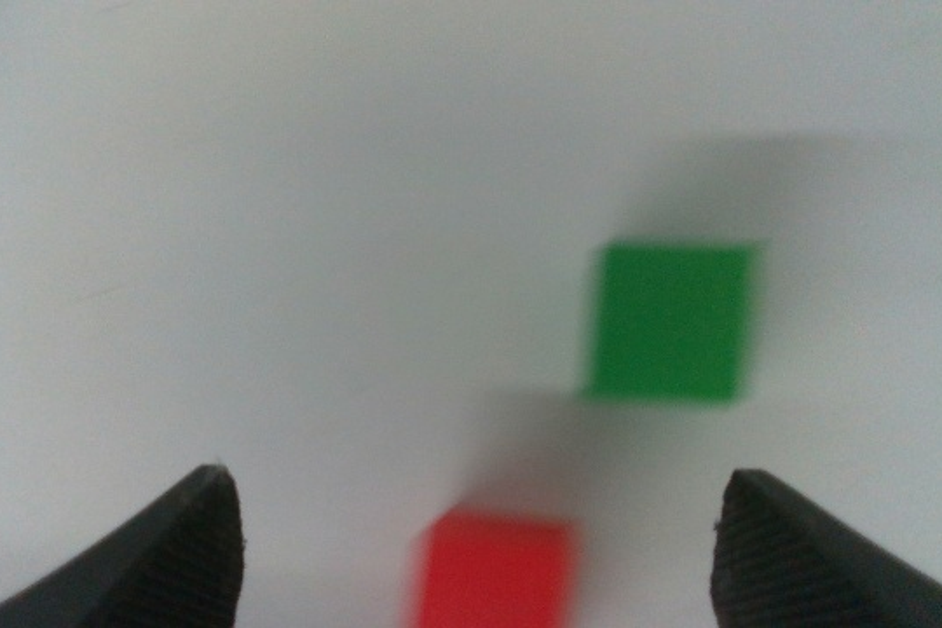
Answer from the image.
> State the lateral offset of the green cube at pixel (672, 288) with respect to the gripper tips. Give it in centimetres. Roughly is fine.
8 cm to the right, roughly.
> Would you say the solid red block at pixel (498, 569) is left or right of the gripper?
Right, judging by the image.
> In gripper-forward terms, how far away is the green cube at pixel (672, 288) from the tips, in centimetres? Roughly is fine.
Approx. 16 cm.
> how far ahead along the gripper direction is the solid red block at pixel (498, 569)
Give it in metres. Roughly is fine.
Roughly 0.12 m ahead of the tips.
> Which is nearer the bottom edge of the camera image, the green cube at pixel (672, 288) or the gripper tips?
The gripper tips are nearer the bottom of the camera image than the green cube at pixel (672, 288).
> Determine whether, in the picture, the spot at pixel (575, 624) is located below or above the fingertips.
The spot at pixel (575, 624) appears below the fingertips in the picture.
